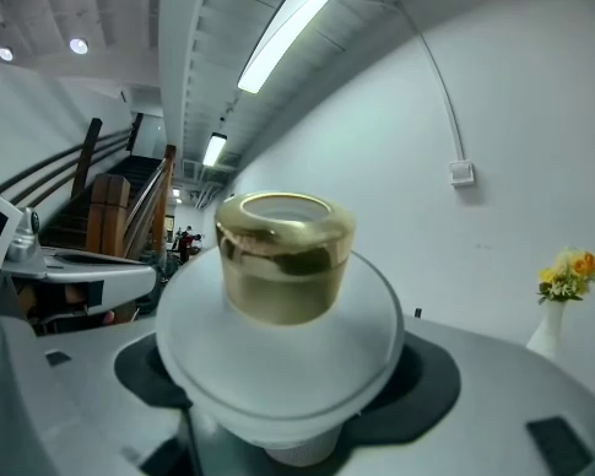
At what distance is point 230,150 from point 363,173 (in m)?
2.79

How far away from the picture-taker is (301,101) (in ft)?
5.07

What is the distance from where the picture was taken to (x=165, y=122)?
1639 mm

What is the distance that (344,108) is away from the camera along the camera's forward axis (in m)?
1.08

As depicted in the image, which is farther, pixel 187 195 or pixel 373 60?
pixel 187 195

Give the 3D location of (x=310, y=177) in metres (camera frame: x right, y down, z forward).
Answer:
(0.108, -0.462, 1.368)

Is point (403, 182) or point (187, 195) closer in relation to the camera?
point (403, 182)

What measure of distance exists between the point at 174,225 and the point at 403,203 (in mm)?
5069

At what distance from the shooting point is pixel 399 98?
2.468 ft

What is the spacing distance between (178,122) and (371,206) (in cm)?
229.7

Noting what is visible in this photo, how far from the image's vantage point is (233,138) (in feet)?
8.25

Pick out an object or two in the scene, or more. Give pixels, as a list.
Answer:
- gold cap (285, 253)

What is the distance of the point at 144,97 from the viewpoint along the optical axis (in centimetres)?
279.6

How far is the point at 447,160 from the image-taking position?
0.61m

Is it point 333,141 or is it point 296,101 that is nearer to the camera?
point 333,141

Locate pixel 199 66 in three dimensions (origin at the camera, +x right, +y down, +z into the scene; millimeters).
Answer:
(-892, -1581, 1148)

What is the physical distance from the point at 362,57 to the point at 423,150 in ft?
2.92

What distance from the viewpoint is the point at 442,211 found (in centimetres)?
64.4
